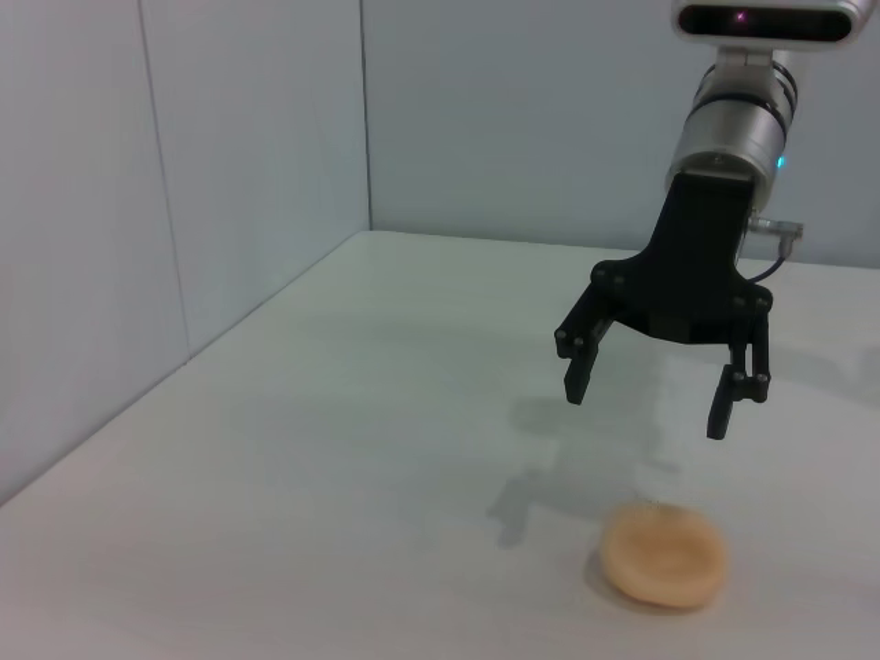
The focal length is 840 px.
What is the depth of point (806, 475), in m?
0.529
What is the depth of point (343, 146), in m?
0.884
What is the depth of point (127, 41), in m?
0.551
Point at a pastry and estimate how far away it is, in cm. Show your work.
Position in the image: (664, 553)
Opposite edges: (651, 606), (676, 504)
Size in pixels = √((676 − 651)² + (606 − 504)²) = 105 px
True size ≈ 5.5 cm
Depth = focal length × true size ÷ size in pixels = 840 × 5.5 ÷ 105 = 44.0 cm
